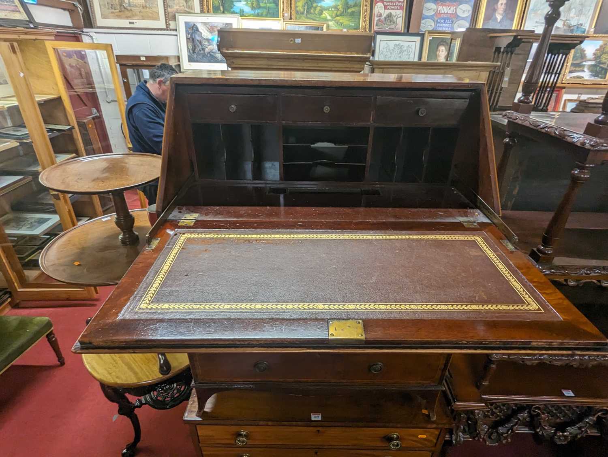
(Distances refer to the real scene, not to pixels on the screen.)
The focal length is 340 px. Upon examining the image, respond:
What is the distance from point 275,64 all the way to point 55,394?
2.50 meters

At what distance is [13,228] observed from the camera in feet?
8.86

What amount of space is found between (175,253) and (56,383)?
171cm

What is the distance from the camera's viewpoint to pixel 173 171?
1.38m

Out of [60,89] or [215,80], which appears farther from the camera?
[60,89]

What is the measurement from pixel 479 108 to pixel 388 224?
61 centimetres

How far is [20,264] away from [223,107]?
7.84 ft

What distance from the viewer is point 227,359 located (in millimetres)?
1076

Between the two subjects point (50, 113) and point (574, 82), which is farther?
point (574, 82)

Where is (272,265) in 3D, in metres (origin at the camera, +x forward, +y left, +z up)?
(1.07, 0.10, -0.12)

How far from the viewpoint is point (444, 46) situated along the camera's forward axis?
4055 mm

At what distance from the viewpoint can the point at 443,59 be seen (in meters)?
4.11

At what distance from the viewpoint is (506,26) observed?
13.7 feet

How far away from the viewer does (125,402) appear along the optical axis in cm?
157

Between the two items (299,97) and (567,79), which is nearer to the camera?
(299,97)

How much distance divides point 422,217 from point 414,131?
496mm

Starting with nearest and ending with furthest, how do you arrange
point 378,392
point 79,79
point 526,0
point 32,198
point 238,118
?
1. point 378,392
2. point 238,118
3. point 32,198
4. point 79,79
5. point 526,0

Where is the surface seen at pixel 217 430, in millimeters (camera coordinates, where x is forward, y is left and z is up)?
(1309, 333, -774)

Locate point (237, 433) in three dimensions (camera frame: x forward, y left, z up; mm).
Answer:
(1319, 258, -793)

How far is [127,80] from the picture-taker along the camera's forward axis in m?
4.15

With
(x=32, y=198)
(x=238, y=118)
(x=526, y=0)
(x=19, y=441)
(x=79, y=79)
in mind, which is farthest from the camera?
(x=526, y=0)

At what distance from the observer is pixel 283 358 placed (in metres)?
1.08

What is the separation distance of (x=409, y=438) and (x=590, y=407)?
826mm
